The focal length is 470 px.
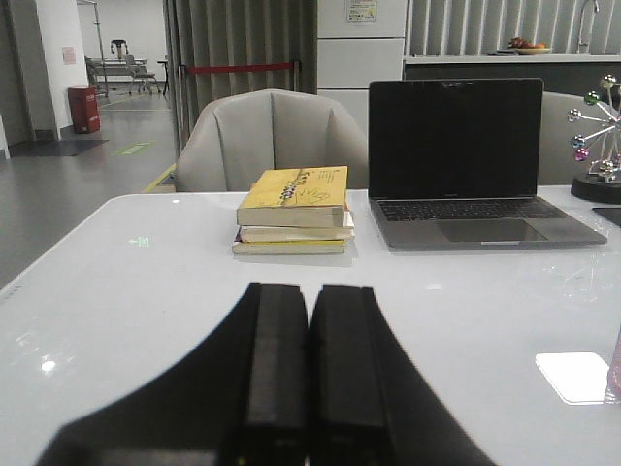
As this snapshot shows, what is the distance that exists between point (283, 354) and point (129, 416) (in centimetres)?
3.1

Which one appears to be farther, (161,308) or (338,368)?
(161,308)

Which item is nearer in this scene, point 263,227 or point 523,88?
point 263,227

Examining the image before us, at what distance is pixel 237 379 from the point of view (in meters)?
0.08

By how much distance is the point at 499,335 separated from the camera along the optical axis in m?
0.46

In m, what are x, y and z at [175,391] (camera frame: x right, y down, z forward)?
(-0.021, 0.027, 0.072)

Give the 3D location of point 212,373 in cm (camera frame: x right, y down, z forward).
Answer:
(-1.6, 2.7, 7.9)

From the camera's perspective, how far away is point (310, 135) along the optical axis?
1.20 meters

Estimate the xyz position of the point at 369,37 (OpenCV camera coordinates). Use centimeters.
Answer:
(38.4, -115.2, 316.7)

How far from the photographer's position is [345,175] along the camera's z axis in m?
0.76

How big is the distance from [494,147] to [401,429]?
0.84 m

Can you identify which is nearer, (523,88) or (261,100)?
(523,88)

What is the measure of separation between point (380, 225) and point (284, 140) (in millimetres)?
562

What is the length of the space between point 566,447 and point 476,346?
121mm

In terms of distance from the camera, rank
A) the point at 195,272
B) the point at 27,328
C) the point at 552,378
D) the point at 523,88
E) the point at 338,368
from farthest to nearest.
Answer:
the point at 523,88 > the point at 195,272 > the point at 27,328 > the point at 552,378 > the point at 338,368

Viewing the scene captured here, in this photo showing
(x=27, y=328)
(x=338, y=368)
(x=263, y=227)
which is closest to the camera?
(x=338, y=368)

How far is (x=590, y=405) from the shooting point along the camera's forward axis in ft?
1.23

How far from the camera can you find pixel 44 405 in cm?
38.2

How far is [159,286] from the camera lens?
56.7cm

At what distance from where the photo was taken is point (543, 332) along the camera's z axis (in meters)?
0.47

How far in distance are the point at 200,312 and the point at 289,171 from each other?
0.36m

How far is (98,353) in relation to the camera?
17.51 inches

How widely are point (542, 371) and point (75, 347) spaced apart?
42.5 centimetres
